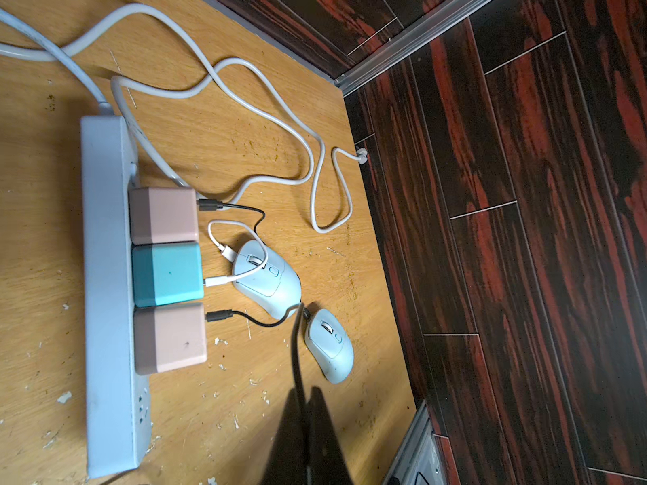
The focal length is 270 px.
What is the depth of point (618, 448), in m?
0.443
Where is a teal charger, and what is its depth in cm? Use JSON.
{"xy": [167, 265], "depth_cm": 18.7}
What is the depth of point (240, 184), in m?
0.337
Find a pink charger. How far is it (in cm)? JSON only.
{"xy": [170, 329], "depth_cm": 18.2}
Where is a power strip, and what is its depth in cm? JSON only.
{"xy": [118, 389], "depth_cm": 16.6}
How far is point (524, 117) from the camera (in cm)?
46.8
